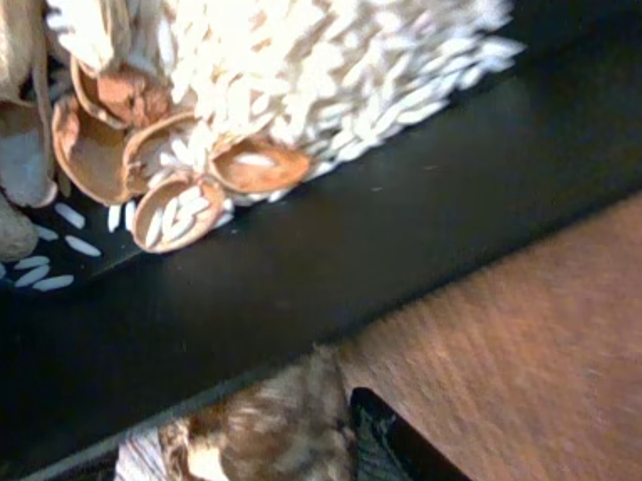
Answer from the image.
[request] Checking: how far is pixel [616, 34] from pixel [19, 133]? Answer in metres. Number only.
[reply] 0.099
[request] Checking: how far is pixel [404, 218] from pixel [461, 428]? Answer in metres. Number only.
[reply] 0.055
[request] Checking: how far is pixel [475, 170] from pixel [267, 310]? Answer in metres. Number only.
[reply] 0.037
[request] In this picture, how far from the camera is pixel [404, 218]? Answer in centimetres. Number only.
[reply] 8.0
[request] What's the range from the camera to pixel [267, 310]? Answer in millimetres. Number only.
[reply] 74
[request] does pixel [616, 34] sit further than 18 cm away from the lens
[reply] no
